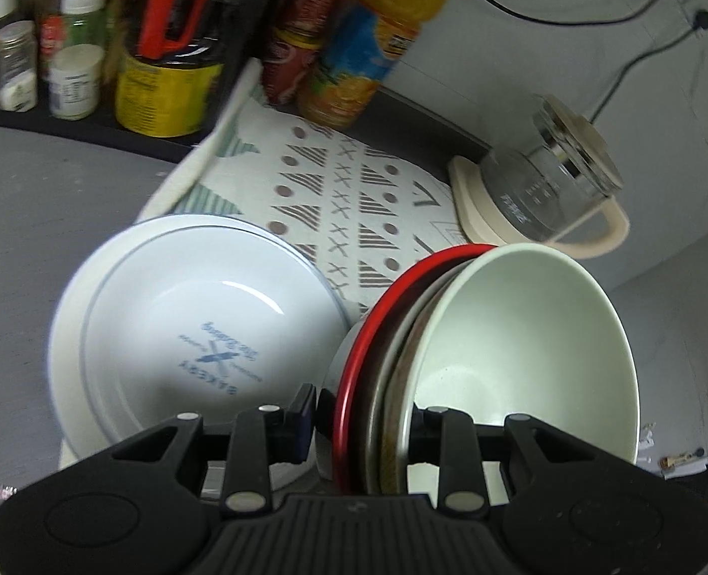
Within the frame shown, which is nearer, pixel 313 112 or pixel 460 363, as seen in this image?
pixel 460 363

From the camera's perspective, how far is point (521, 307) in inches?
7.04

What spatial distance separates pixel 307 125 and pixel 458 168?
221 mm

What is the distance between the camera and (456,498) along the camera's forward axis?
5.9 centimetres

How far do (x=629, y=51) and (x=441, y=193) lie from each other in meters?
0.378

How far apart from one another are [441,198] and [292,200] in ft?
0.687

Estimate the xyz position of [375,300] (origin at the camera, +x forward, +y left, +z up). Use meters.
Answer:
(0.341, -0.019, -0.012)

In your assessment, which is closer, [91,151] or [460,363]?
[460,363]

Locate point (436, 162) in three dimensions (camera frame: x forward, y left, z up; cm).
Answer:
(49.8, -11.4, 17.6)

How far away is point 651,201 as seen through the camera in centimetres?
61.7

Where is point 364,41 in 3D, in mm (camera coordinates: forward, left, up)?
(322, -9, 250)

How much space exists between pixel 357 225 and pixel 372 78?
0.167 meters

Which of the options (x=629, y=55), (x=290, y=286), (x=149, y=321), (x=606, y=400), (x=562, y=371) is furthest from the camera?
(x=629, y=55)

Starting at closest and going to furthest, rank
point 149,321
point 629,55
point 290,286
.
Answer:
point 149,321 < point 290,286 < point 629,55

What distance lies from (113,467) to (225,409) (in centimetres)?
16.5

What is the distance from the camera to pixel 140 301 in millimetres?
207

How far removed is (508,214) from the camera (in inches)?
17.02

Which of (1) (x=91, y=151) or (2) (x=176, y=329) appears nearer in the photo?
(2) (x=176, y=329)

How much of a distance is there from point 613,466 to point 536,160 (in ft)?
1.332

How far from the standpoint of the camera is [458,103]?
19.01 inches

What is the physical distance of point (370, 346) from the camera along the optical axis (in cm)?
11.8

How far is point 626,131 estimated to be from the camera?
0.477 meters

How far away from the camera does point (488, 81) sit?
0.444 m
